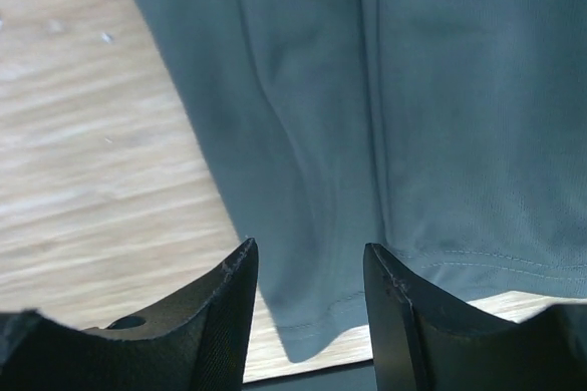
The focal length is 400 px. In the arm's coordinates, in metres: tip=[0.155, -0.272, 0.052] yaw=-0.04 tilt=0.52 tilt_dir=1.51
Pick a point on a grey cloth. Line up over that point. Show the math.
Grey cloth: at (424, 109)
Going straight down, the gripper lands at: (313, 212)
Gap right in the picture: about 0.048 m
Gap up in the picture: about 0.049 m
Picture right, in the arm's axes = (cos(yaw), sin(yaw)) = (cos(-0.04), sin(-0.04)) = (0.999, -0.040)
Picture up, in the arm's axes = (-sin(yaw), cos(yaw)) = (0.040, 0.999)
Move = gap right * picture right + gap up * picture up = 0.048 * (0.999, -0.040) + 0.049 * (0.040, 0.999) = (0.050, 0.047) m
Target = tip + move = (0.155, -0.272) + (0.050, 0.047) = (0.205, -0.225) m
Distance to move = sqrt(0.050^2 + 0.047^2) = 0.069 m
Lined up before the move (within 0.02 m)? 0.069 >= 0.02, so no
